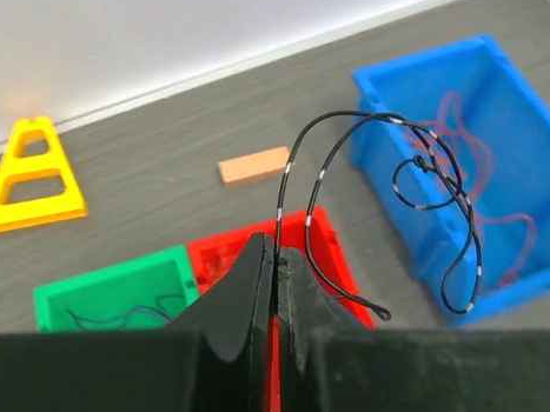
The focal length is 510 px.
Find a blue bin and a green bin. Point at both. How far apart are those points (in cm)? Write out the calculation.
Blue bin: pixel (544, 197), depth ≈ 48.5 cm
Green bin: pixel (131, 294), depth ≈ 42.9 cm
Gap in the image plane ≈ 38.7 cm
Depth gap = 48.5 - 42.9 = 5.6 cm
Total distance = sqrt(gap in the image plane^2 + depth gap^2) = sqrt(38.7^2 + 5.6^2) = 39.1 cm
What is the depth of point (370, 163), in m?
0.524
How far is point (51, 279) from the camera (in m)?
0.475
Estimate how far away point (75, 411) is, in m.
0.031
